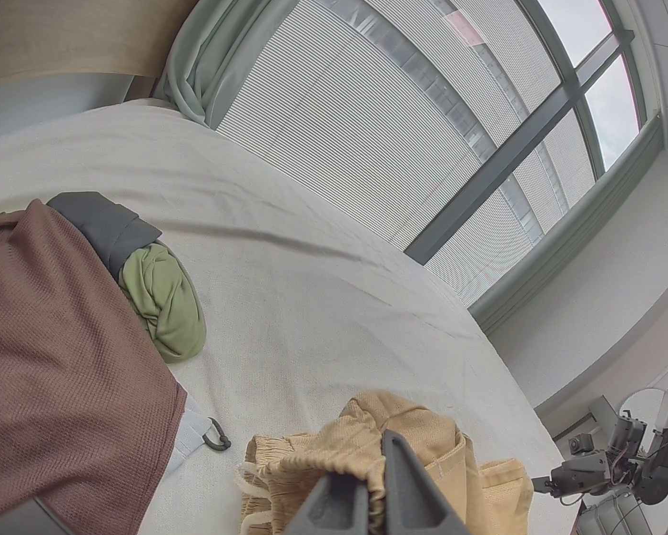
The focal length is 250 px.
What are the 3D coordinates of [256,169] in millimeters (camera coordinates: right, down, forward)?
(-276, -344, 847)

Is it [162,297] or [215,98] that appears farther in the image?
[215,98]

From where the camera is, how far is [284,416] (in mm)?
242

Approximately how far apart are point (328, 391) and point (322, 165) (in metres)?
1.105

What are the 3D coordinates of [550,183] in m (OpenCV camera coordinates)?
(1.449, -0.643, 1.286)

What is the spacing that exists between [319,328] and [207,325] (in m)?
0.180

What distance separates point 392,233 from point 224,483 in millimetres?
1455

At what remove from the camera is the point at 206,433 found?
0.183 m

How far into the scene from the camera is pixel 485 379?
67.9 cm

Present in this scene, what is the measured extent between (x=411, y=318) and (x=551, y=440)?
876 millimetres

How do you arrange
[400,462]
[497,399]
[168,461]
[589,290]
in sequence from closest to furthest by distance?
[400,462] < [168,461] < [497,399] < [589,290]

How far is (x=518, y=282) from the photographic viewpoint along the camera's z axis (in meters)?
1.559

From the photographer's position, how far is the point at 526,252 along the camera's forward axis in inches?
61.84

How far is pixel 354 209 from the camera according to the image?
1.343m

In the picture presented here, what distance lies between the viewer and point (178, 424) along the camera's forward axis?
163 mm

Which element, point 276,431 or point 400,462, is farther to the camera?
point 276,431

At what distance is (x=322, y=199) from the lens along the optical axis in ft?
3.800

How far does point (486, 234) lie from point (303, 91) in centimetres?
135.2

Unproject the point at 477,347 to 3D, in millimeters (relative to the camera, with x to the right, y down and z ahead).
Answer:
(611, 331, 903)

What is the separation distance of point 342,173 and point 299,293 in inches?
37.37

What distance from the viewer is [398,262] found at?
1122 mm

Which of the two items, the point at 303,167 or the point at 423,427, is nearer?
the point at 423,427

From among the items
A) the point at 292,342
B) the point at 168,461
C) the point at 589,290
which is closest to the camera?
the point at 168,461
